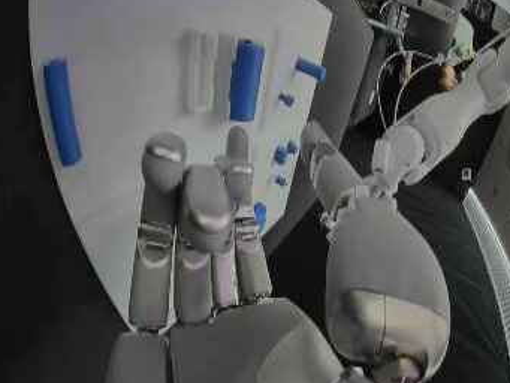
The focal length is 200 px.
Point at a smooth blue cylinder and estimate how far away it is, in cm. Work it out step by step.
Position in the image: (247, 69)
Edge pixels: (230, 79), (259, 83)
Span in the image = sqrt((259 - 230)**2 + (83 - 79)**2) = 29 px
True span ~ 2.7 cm
Distance = focal length * true span / span in the image = 200 * 2.7 / 29 = 18.6 cm
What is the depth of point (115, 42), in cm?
9.4
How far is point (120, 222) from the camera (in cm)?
14.7
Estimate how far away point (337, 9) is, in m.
0.317
